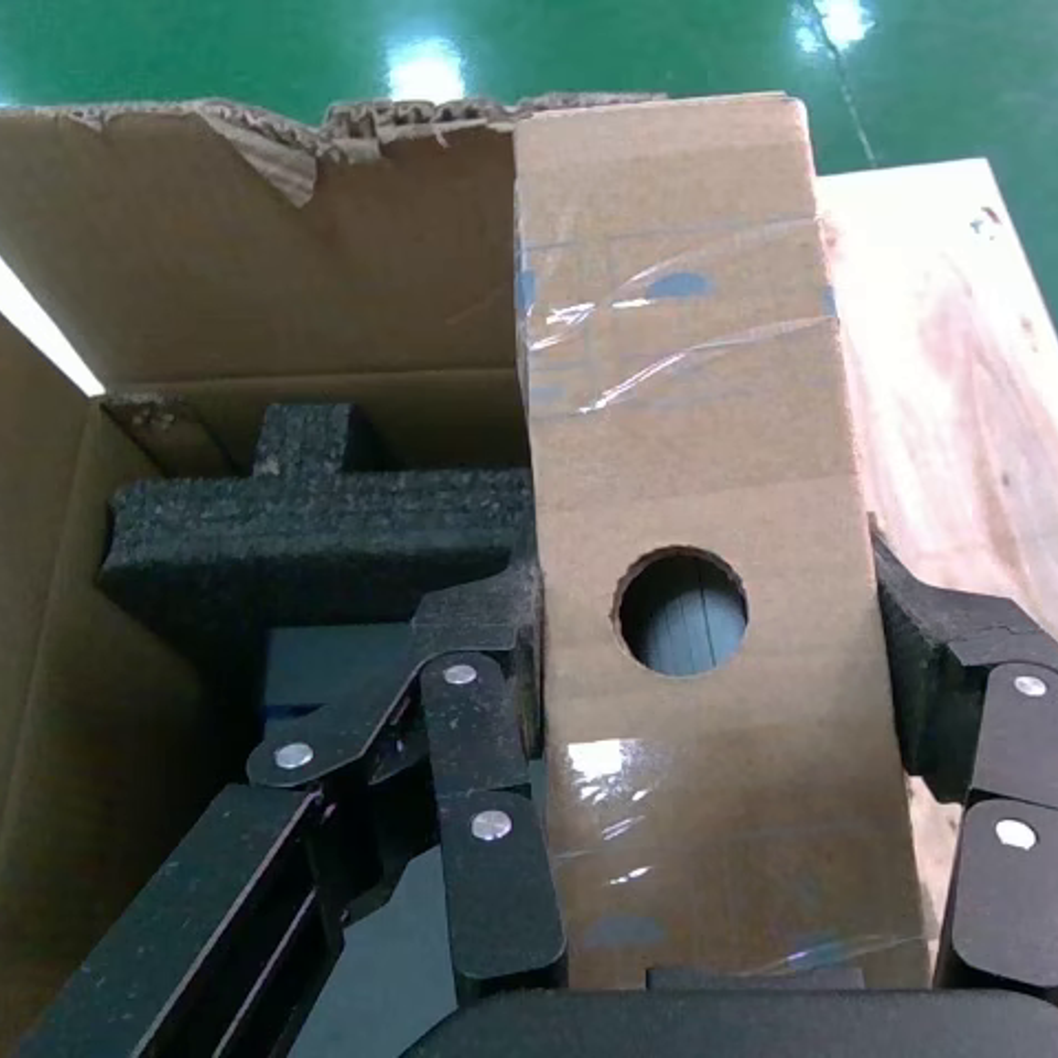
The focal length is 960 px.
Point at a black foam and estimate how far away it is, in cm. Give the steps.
Location: (316, 541)
Opposite edges: (262, 434), (365, 622)
Size in pixels = sqrt((365 - 262)**2 + (622 - 434)**2) = 214 px
Real size ~ 9.9 cm
Depth = focal length * real size / size in pixels = 960 * 9.9 / 214 = 44.4 cm
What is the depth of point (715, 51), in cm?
158.7
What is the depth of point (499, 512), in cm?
40.2
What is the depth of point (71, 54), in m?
1.535
